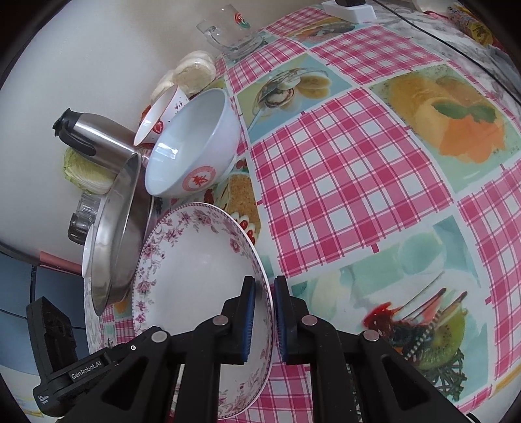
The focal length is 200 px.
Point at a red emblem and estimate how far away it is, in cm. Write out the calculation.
Location: (199, 179)
Edge pixels: (182, 187), (215, 170)
Span in the image = sqrt((215 - 182)**2 + (187 - 170)**2) = 37 px
True span ~ 2.7 cm
Depth = focal length * true span / span in the image = 200 * 2.7 / 37 = 14.6 cm
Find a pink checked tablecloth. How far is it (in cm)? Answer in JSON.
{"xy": [342, 182], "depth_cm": 12.1}
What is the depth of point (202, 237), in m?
0.158
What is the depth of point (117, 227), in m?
0.280
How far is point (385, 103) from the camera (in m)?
0.113
